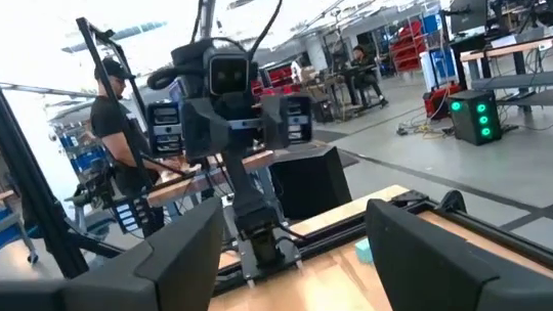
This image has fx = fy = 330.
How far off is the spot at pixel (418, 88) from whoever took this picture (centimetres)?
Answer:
Approx. 636.6 centimetres.
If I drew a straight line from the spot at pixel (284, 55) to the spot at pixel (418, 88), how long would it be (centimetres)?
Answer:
Approx. 266.5 centimetres.
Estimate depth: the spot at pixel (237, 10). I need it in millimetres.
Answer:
Approx. 5319 millimetres.
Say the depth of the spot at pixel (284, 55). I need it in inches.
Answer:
Approx. 230.1 inches.
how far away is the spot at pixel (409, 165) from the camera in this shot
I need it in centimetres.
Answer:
Approx. 346.5 centimetres.
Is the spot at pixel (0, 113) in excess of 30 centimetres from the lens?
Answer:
Yes.
